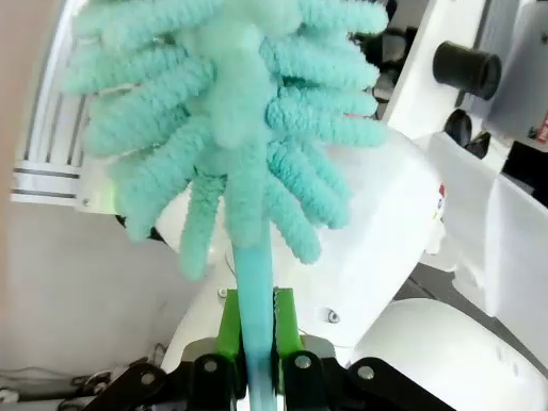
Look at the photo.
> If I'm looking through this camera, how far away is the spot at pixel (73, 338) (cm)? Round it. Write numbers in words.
One hundred forty-seven centimetres
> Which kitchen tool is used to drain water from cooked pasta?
A colander
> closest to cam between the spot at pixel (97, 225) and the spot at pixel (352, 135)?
The spot at pixel (352, 135)
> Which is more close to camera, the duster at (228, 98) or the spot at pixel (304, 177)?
The duster at (228, 98)
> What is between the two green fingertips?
A light blue handle
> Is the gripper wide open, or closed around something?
The gripper is closed around something.
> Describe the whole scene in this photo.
A gripper with green fingertips holds up a fluffy teal duster by its light blue handle. Behind it are smooth white rounded surfaces that look like parts of a machine, above a grey floor. Some black objects, including a dark cylinder, are at the upper right, and cables lie at the lower left.
